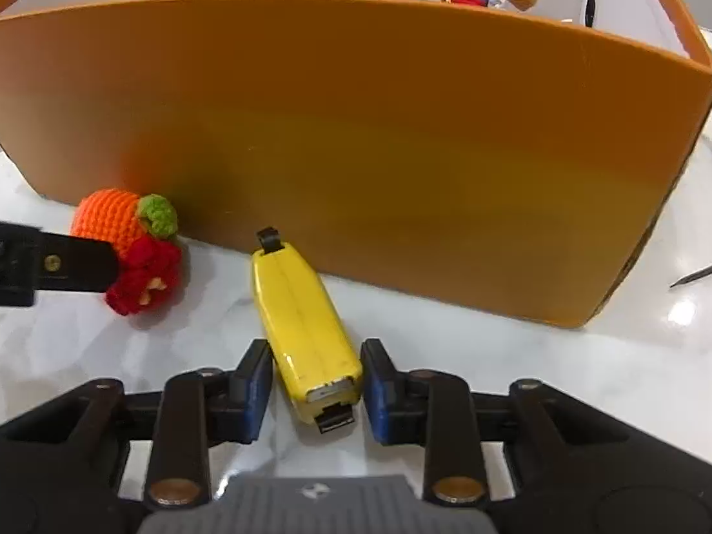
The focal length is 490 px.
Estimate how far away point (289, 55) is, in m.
0.115
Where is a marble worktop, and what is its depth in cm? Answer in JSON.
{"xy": [649, 383], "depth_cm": 14.5}
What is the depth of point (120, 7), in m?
0.119
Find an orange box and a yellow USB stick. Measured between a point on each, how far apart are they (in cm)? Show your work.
Orange box: at (327, 137), depth ≈ 13.2 cm
Yellow USB stick: at (307, 331), depth ≈ 11.2 cm
Difference in the image plane ≈ 5.0 cm
Depth difference = 13.2 - 11.2 = 2.0 cm
Straight-line distance = sqrt(difference in the image plane^2 + depth difference^2) = sqrt(5.0^2 + 2.0^2) = 5.4 cm
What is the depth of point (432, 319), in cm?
17.5
